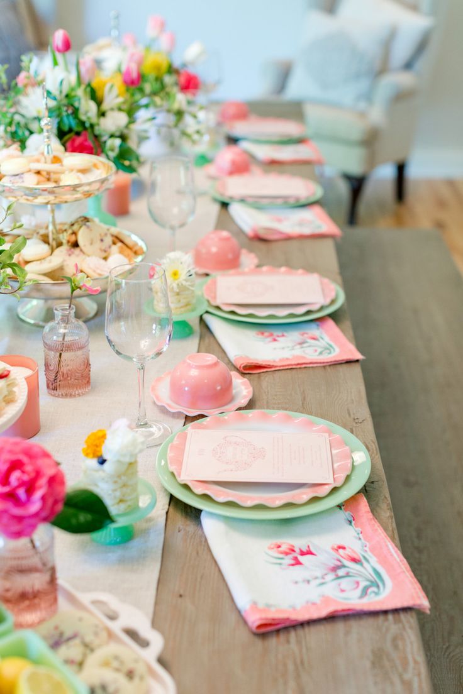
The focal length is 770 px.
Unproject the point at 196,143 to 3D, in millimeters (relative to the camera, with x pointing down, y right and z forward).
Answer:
(-577, -99, 2188)

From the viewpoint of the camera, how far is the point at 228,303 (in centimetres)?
134

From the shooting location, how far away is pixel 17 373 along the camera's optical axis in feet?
3.22

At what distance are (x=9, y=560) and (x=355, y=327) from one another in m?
1.52

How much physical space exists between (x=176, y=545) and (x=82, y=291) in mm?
544

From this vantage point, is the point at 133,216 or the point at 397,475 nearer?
the point at 397,475

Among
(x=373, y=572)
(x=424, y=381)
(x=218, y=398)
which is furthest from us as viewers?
(x=424, y=381)

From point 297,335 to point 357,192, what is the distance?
9.25 feet

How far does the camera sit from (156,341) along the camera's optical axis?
95 centimetres

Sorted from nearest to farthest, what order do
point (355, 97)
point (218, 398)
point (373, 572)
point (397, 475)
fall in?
point (373, 572), point (218, 398), point (397, 475), point (355, 97)

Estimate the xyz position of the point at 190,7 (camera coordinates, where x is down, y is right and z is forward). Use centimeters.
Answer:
(-201, -24, 459)

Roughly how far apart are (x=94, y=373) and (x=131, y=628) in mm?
538

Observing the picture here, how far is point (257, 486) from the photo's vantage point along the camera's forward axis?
0.88 meters

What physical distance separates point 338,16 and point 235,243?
3.07 metres

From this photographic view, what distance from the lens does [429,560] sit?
1.32 meters

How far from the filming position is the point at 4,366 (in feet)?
3.17

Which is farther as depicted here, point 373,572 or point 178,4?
point 178,4

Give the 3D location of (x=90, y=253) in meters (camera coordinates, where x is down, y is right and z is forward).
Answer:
(-0.16, -0.24, 1.31)

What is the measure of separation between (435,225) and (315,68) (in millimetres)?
1054

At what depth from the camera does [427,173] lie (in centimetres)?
497

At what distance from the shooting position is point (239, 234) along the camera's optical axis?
5.80ft

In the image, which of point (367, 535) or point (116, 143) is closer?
point (367, 535)

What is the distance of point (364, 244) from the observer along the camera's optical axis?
8.41ft
